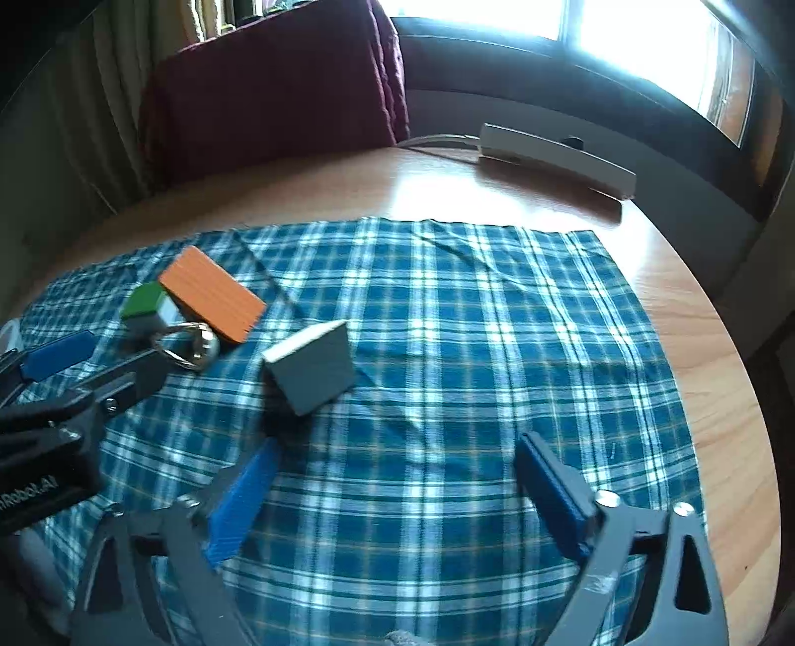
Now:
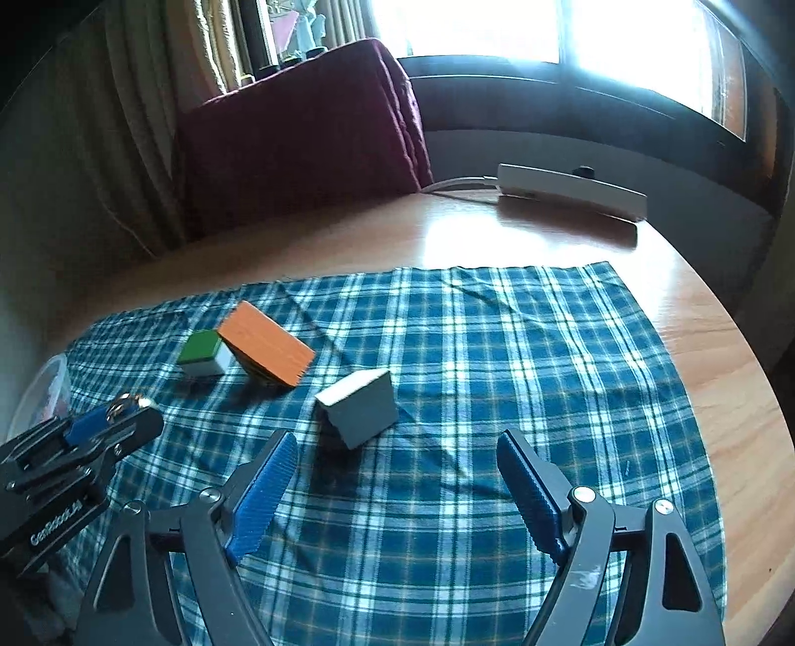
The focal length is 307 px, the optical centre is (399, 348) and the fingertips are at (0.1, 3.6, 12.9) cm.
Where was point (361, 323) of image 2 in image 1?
[320, 273]
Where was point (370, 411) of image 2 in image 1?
[324, 371]
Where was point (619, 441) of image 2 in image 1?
[604, 420]
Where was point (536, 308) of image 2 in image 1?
[515, 269]
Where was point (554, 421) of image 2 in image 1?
[535, 392]
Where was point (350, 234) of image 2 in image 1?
[318, 185]
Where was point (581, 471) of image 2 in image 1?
[565, 451]
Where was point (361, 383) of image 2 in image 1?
[312, 336]
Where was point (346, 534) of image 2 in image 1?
[295, 518]
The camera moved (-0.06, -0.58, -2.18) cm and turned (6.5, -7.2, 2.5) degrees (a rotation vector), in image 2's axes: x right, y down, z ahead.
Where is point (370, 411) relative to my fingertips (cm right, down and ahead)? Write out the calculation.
In image 1: (324, 371)
Lens distortion: small
Corrected for the turn = (324, 371) rotated by (-6.5, 7.2, -2.5) degrees = (365, 408)
Shift in x = 365 - 370 = -5 px, too small to triangulate
Depth: about 13.7 cm
Right of the camera = (x - centre x) * depth / focal length = (370 - 399) * 13.7 / 307 = -1.3 cm
Down from the camera = (y - centre y) * depth / focal length = (411 - 348) * 13.7 / 307 = 2.8 cm
Offset = (right, down, depth) - fingertips = (-1.3, 2.8, 13.7) - (0.1, 3.6, 12.9) = (-1.4, -0.8, 0.8) cm
Would closing now pinch that exact spot? maybe
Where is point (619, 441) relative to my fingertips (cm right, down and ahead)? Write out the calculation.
In image 1: (604, 420)
Lens distortion: too large to triangulate
Depth: about 12.3 cm
Right of the camera: about 11.3 cm
Down from the camera: about 4.8 cm
Offset = (right, down, depth) - fingertips = (11.3, 4.8, 12.3) - (0.1, 3.6, 12.9) = (11.2, 1.2, -0.6) cm
Would closing now pinch that exact spot? no
